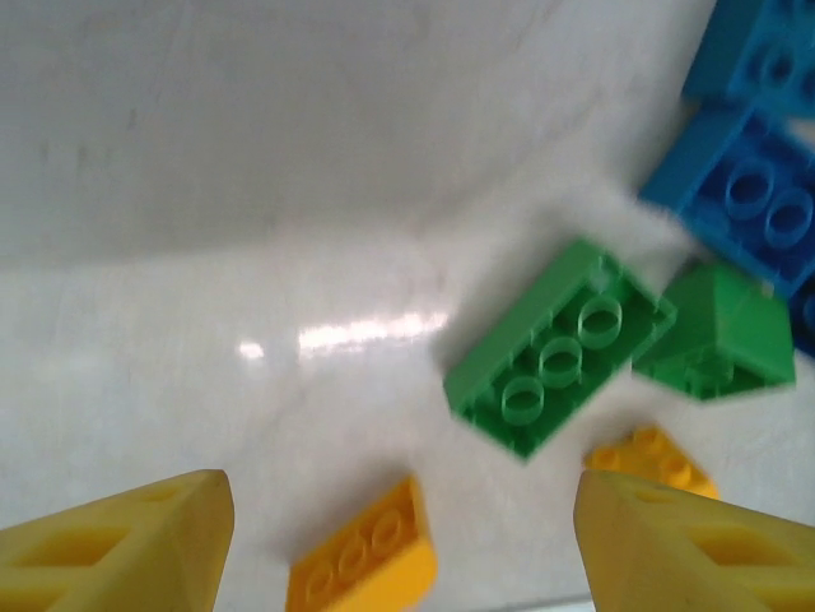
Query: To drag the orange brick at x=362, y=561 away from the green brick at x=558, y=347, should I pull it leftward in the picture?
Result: yes
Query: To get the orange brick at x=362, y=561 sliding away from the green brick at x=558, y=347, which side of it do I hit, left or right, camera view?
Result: right
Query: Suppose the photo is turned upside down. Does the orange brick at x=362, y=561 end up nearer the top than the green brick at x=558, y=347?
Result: yes
